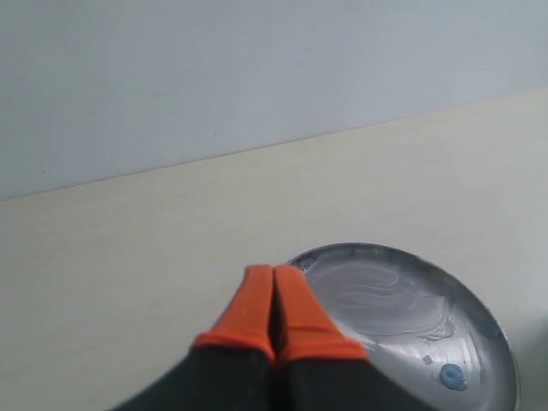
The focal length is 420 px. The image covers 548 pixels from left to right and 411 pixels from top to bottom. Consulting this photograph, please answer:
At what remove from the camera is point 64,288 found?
478mm

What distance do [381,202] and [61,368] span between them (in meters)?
0.44

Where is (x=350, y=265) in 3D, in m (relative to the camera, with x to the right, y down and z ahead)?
(0.095, 0.095, 0.512)

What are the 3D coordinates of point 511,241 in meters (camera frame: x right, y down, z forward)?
(0.313, 0.073, 0.557)

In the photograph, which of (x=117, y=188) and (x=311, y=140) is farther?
(x=311, y=140)

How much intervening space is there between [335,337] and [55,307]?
0.46m

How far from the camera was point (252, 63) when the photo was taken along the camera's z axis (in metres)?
0.62

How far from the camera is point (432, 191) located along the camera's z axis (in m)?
0.64

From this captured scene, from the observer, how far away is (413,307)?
469 mm

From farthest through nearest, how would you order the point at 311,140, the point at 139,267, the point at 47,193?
the point at 311,140, the point at 47,193, the point at 139,267

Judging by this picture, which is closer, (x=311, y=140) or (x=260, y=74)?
(x=260, y=74)

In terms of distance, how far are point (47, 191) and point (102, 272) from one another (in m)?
0.19

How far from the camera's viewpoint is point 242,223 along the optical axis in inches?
22.48

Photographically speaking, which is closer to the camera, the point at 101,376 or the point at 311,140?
the point at 101,376

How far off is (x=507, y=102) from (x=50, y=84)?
33.04 inches

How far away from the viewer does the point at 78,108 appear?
559 mm

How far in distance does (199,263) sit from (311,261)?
136 millimetres

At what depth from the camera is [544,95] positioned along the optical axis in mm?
909

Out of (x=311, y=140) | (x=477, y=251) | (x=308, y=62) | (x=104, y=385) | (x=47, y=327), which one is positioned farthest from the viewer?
(x=311, y=140)

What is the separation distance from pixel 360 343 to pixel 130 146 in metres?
0.42

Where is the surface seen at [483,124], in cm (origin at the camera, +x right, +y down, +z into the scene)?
(39.8, -11.7, 80.3)

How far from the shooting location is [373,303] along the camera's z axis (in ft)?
1.55

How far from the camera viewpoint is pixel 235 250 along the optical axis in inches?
20.85
